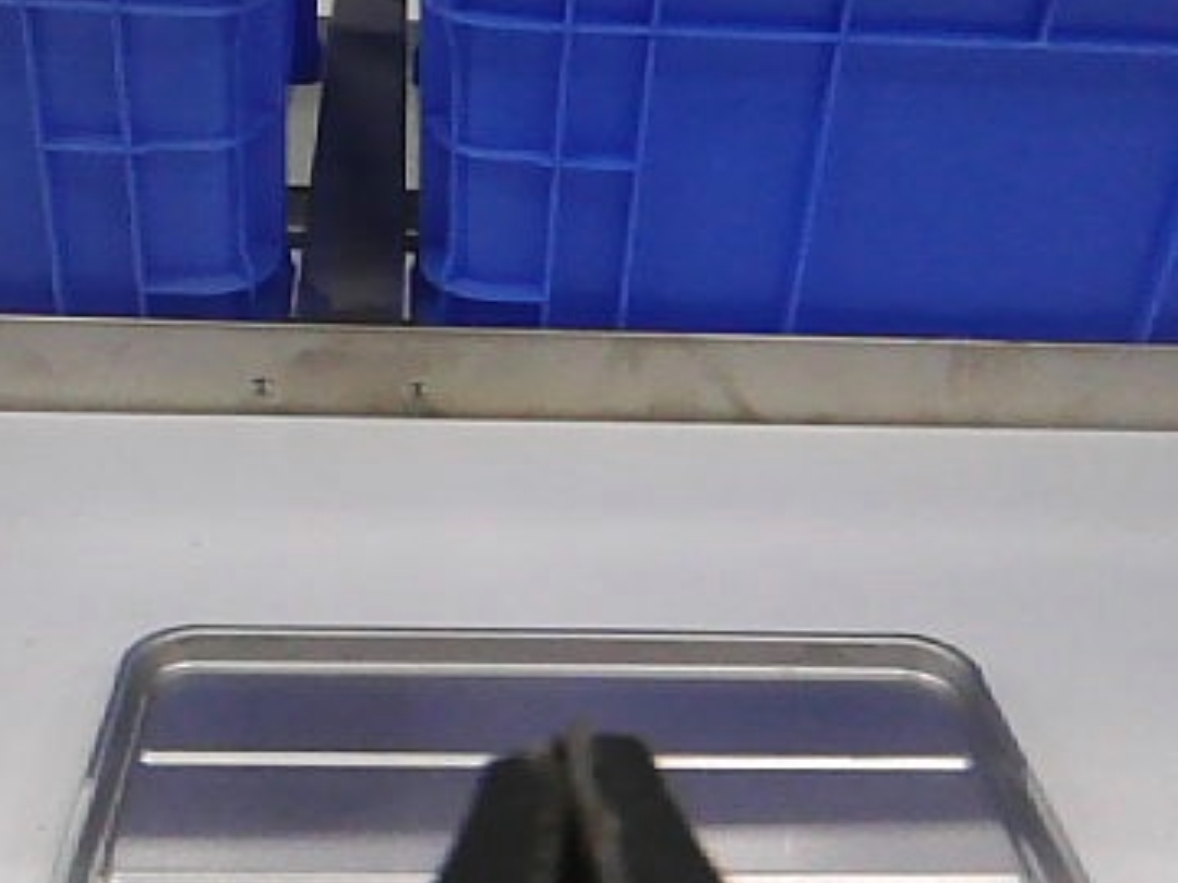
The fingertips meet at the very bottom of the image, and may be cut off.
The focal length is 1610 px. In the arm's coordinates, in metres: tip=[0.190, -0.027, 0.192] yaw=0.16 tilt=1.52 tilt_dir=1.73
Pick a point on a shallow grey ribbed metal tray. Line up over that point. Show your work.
Shallow grey ribbed metal tray: pixel (283, 773)
Where the gripper would land: below the picture
Gap right in the picture ≈ -0.060 m
Gap up in the picture ≈ 0.244 m
Picture right, in the arm's axes = (cos(yaw), sin(yaw)) = (cos(0.16), sin(0.16)) = (0.987, 0.159)
Picture up, in the arm's axes = (-sin(yaw), cos(yaw)) = (-0.159, 0.987)
Move = gap right × picture right + gap up × picture up = -0.060 × (0.987, 0.159) + 0.244 × (-0.159, 0.987) = (-0.098, 0.231) m
New position = tip + move = (0.190, -0.027) + (-0.098, 0.231) = (0.092, 0.204) m
Distance to move = √((-0.098)² + 0.231²) = 0.251 m
Lined up before the move (within 0.02 m)? 0.251 ≥ 0.02, so no
